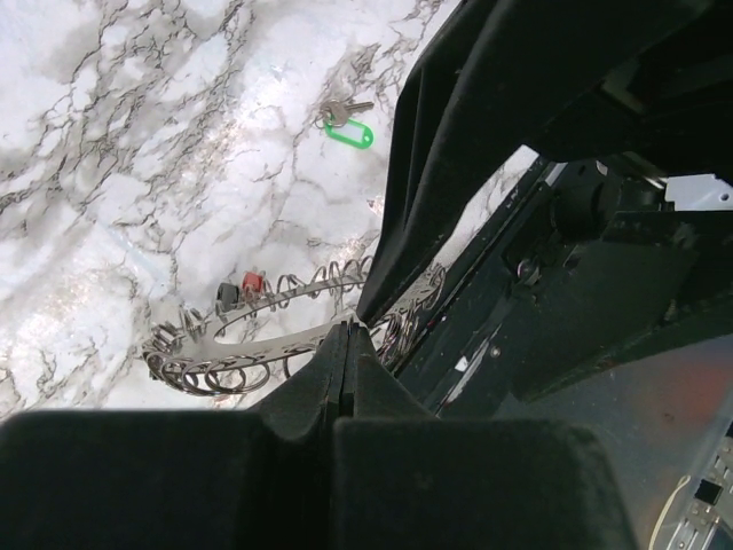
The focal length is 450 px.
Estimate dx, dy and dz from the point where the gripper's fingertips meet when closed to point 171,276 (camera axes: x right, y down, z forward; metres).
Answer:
(-0.154, -0.022, 0.212)

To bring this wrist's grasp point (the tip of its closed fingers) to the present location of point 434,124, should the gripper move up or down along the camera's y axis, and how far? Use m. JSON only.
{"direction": "up", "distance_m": 0.063}

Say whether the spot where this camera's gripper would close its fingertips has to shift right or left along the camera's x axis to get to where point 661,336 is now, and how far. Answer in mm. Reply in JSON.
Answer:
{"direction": "right", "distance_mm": 85}

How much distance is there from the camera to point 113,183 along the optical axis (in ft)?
1.124

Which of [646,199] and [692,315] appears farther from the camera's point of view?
[646,199]

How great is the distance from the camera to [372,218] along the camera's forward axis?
43.2 centimetres

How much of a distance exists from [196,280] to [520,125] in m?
0.331

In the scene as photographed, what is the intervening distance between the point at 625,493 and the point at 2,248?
72.4cm

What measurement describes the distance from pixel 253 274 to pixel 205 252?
0.043 meters

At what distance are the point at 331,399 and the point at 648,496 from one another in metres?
0.702

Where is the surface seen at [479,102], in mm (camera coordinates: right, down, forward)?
(21, -35, 87)

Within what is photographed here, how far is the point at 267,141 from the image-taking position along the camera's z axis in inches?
15.34

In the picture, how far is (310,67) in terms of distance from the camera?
40.3 centimetres

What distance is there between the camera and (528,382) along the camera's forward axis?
0.158 metres

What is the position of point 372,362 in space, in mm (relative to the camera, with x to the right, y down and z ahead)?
(1, 20, 109)

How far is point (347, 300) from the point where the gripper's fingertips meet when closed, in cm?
27.4

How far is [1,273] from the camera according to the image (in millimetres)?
315

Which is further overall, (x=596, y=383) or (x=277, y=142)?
(x=596, y=383)

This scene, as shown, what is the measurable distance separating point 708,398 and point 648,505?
0.606ft

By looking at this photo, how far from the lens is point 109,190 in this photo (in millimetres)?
342

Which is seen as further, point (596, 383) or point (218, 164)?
point (596, 383)

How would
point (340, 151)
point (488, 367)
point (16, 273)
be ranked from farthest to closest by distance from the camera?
point (488, 367), point (340, 151), point (16, 273)

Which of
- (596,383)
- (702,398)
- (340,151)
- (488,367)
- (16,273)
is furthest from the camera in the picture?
(702,398)

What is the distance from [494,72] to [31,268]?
1.190 ft

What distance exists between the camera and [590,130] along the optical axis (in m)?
0.121

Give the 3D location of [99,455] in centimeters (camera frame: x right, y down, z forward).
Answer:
(-2.0, 1.3, 3.2)

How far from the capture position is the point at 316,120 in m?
0.407
